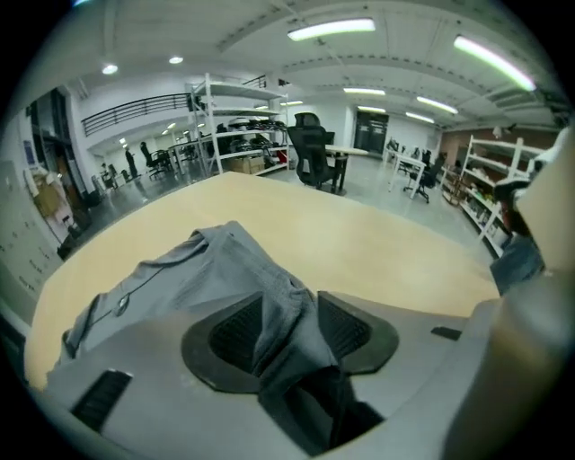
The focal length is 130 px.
Give me the range from the camera to the surface at column 280, row 128. I need it in feet. A rough figure will do. Answer in a sentence. -> From the viewpoint of this photo, the surface at column 280, row 128 is 9 ft away.
Find the distance between the surface at column 272, row 127 and the surface at column 401, row 202. I need it in feet. A rough figure will do. Answer in a sentence. -> Going straight from the surface at column 272, row 127 to the surface at column 401, row 202 covers 10 ft.
Please tell me whether the surface at column 272, row 127 or the surface at column 234, row 110 is farther from the camera. Answer in a sentence. -> Between the surface at column 272, row 127 and the surface at column 234, row 110, the more distant from the lens is the surface at column 272, row 127.
Tell me if the surface at column 320, row 217 is farther away than the surface at column 243, row 109. -> no
Camera distance of the surface at column 302, row 154 (feet)? A rough figure will do. Answer in a sentence. -> The distance between the camera and the surface at column 302, row 154 comes out to 5 ft.
Q: distance between the surface at column 243, row 109 and the surface at column 280, row 128 (feet)? A rough figure will do. Answer in a sentence. -> The surface at column 280, row 128 lies at a distance from the surface at column 243, row 109 of about 3 ft.
What is the depth value of the surface at column 401, row 202 (feet)? A rough figure will do. Answer in a sentence. -> In camera coordinates, the surface at column 401, row 202 has a depth of 7 ft.
